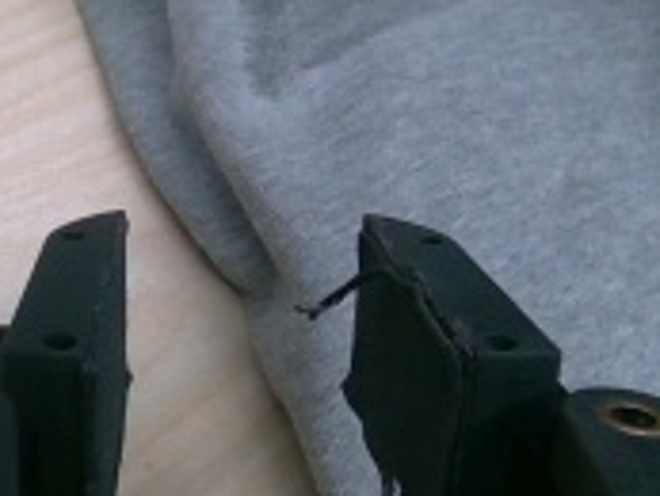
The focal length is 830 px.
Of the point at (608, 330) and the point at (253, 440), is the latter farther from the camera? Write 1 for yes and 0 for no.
0
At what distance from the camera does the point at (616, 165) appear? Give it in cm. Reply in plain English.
About 20.7cm from the camera.
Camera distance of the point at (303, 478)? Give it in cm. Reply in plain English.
It's about 14.4cm away.
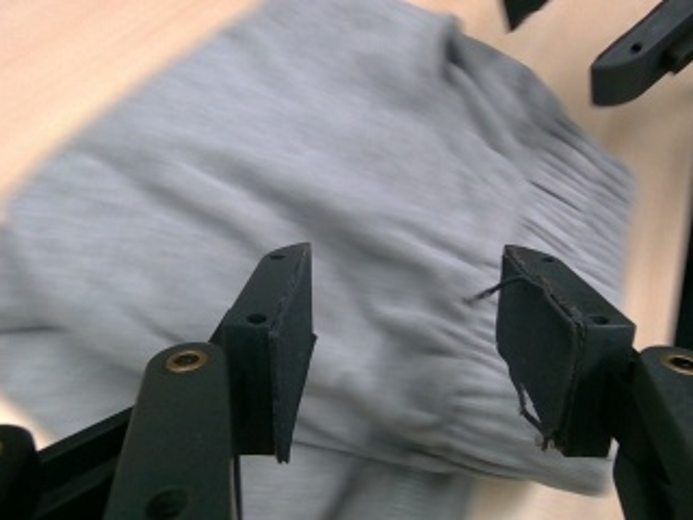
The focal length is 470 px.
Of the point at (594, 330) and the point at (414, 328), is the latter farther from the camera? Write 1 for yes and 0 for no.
1
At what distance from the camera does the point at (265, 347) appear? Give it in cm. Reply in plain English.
About 7.3cm from the camera.
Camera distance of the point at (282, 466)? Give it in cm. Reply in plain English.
It's about 15.3cm away.
